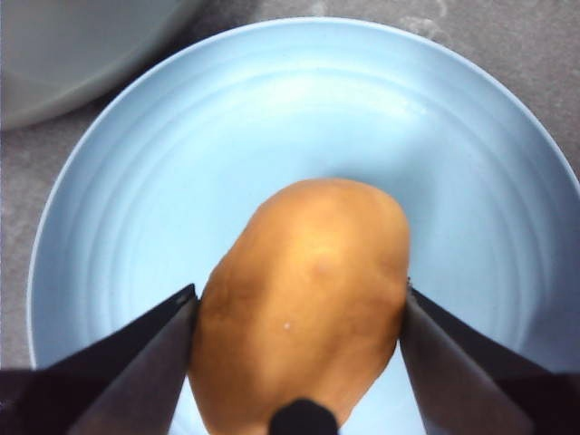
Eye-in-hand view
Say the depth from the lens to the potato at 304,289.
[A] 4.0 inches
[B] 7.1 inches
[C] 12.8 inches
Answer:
[A]
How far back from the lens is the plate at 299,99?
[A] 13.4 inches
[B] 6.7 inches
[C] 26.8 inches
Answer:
[B]
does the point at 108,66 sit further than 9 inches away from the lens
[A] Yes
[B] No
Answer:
[B]
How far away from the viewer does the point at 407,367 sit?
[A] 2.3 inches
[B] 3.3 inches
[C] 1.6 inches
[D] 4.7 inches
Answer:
[D]
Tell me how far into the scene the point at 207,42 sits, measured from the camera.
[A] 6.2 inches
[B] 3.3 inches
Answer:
[A]
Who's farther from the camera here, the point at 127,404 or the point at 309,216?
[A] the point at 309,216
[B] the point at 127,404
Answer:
[A]
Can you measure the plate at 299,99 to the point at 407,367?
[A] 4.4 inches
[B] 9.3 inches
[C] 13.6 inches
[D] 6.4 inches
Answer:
[A]
